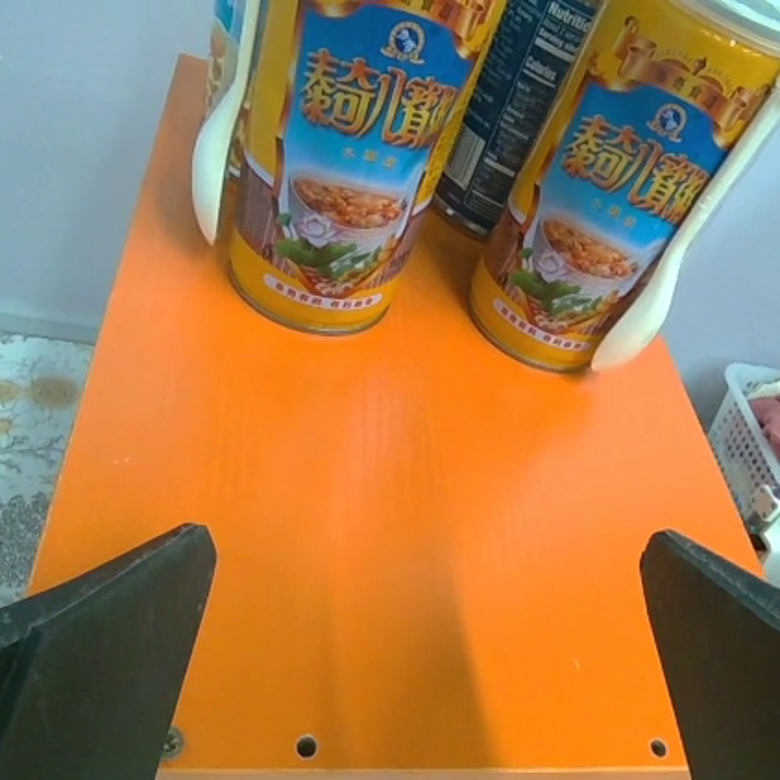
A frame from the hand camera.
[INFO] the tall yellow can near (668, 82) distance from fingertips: 6 inches.
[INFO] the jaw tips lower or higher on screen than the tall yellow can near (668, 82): Lower.
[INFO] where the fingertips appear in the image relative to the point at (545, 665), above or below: Above.
